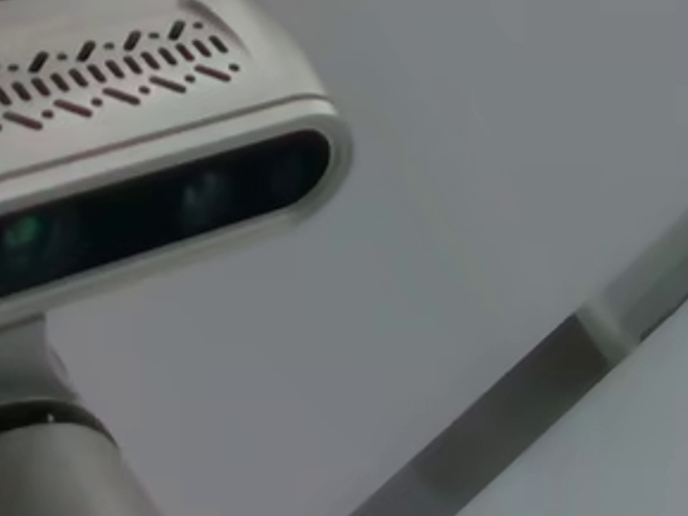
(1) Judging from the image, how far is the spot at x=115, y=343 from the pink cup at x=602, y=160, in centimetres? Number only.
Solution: no pink cup in this image
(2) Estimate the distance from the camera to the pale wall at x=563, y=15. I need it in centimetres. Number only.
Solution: 73.7
